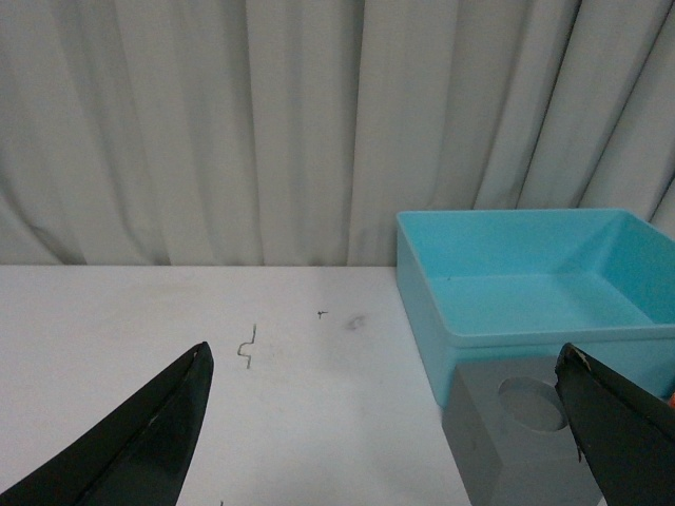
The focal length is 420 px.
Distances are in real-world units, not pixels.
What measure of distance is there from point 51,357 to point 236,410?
23.0cm

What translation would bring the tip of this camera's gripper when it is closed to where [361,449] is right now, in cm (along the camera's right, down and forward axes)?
(1.2, 14.7, 26.8)

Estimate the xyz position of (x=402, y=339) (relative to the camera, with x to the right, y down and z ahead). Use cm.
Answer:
(7.6, 9.4, 48.9)

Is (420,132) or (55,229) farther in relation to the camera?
(55,229)

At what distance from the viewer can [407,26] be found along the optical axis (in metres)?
0.427

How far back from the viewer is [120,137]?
50.5 cm

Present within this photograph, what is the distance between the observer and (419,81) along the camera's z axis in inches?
18.16

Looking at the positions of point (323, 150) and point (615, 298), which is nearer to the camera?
point (323, 150)

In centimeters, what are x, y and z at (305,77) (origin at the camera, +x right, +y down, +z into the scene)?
(-3.5, -20.0, 46.1)

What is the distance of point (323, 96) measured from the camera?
1.551 ft

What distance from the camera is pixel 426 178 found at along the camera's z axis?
533 millimetres

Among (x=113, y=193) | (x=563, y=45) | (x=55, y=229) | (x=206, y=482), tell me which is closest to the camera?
(x=206, y=482)

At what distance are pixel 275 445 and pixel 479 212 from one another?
1.230ft

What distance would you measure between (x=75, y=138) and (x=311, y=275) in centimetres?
33.5

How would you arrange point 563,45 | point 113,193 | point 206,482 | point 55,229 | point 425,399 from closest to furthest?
point 206,482
point 425,399
point 563,45
point 113,193
point 55,229

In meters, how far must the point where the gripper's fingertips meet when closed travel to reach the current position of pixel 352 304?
0.446

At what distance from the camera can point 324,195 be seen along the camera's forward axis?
0.549 meters

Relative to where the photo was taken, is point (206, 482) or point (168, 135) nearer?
point (206, 482)

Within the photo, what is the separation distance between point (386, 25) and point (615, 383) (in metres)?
0.429

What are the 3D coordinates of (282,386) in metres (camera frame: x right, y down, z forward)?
(-0.056, 0.130, 0.429)

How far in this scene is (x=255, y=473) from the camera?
34.9 centimetres

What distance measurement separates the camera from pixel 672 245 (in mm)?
491

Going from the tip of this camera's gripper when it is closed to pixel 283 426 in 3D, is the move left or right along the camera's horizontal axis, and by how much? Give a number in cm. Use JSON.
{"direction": "left", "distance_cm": 5.9}

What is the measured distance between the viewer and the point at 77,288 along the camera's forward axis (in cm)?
56.9

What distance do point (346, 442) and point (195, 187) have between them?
0.351m

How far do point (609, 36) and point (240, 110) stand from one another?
40.5 centimetres

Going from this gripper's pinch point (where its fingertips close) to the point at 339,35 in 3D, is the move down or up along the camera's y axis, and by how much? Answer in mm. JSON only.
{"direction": "up", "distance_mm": 257}
